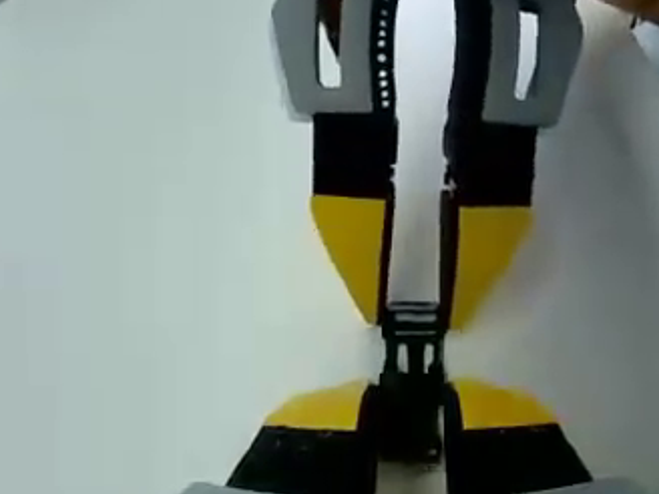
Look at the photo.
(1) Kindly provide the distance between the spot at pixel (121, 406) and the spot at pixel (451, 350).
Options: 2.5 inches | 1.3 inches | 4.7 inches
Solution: 4.7 inches
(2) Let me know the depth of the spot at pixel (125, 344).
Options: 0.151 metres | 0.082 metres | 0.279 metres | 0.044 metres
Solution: 0.151 metres
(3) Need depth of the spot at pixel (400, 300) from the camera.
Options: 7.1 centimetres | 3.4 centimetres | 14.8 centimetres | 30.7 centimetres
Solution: 14.8 centimetres
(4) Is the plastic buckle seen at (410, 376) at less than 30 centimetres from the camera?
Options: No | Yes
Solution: Yes
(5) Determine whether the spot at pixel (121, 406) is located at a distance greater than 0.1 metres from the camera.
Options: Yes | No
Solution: Yes
